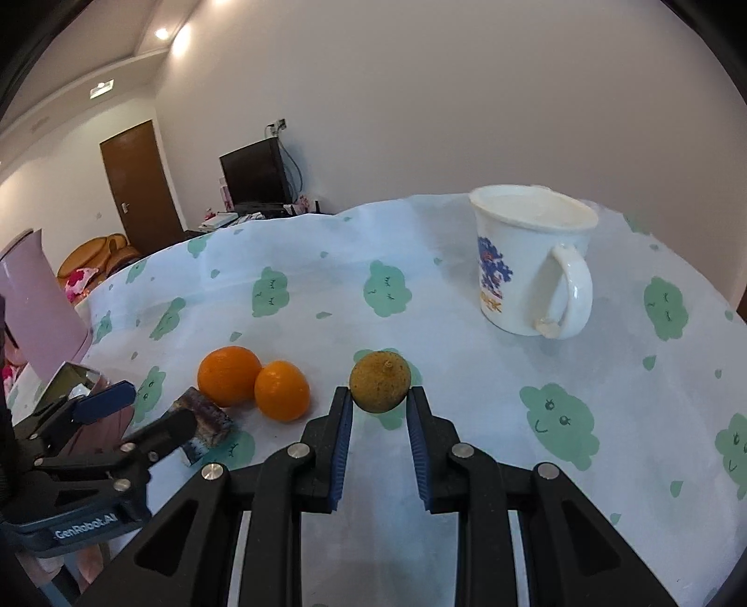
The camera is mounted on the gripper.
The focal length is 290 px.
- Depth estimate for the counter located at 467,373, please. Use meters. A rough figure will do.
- 0.18m.
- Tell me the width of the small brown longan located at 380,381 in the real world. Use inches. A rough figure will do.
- 1in.
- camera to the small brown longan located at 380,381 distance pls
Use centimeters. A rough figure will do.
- 11cm.
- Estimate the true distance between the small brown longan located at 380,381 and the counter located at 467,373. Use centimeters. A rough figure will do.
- 9cm.
